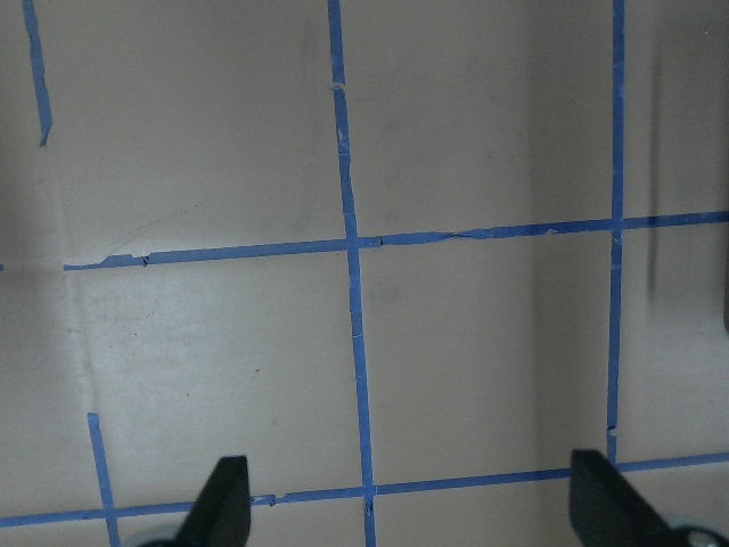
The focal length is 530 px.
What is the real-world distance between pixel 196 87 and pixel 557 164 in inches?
12.29

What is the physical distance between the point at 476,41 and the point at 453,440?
0.356 m

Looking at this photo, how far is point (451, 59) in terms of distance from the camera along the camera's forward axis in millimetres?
440

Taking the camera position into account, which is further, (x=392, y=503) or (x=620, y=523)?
(x=392, y=503)

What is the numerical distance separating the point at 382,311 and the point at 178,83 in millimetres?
257

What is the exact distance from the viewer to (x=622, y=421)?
50.7 cm

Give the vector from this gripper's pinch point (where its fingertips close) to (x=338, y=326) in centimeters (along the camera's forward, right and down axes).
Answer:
(31.7, -3.7, -1.0)

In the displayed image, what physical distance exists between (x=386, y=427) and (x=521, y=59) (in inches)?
13.63

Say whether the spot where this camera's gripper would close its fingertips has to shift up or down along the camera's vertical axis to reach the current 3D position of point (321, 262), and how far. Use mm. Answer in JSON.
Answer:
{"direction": "up", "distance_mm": 67}

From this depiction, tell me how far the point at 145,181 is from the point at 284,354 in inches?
7.52

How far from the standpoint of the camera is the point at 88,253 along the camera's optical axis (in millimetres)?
455

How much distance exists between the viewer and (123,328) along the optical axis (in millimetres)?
468

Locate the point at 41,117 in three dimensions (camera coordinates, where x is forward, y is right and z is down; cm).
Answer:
(43.4, -26.8, -12.8)

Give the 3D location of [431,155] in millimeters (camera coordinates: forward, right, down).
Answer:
(454, 55, -101)

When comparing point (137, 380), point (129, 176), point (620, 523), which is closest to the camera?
point (620, 523)

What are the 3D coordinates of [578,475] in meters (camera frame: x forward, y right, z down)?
(0.140, 0.056, 0.053)

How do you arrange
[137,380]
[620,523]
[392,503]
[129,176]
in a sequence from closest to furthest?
[620,523] → [129,176] → [137,380] → [392,503]

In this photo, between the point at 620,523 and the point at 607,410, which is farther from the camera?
the point at 607,410

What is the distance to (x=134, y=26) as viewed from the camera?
0.425 metres

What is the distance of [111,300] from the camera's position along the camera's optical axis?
1.520ft

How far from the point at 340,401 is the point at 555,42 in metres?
0.364

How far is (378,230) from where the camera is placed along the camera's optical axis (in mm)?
463

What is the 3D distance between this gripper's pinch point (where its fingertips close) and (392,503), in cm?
38.7

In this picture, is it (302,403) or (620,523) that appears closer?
(620,523)

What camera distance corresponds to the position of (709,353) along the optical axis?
498 millimetres

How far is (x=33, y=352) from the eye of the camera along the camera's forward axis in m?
0.468

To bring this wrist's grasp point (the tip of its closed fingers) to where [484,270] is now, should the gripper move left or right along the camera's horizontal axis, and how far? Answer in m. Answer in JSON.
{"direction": "right", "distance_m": 0.094}
